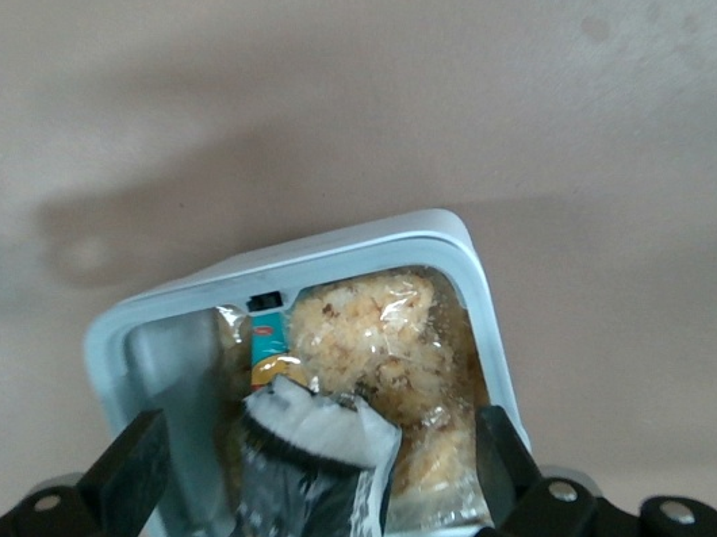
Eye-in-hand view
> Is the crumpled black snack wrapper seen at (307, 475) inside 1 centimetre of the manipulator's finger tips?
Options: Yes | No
No
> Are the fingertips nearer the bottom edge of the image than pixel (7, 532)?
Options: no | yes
no
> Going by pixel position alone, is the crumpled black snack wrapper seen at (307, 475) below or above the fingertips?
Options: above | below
below
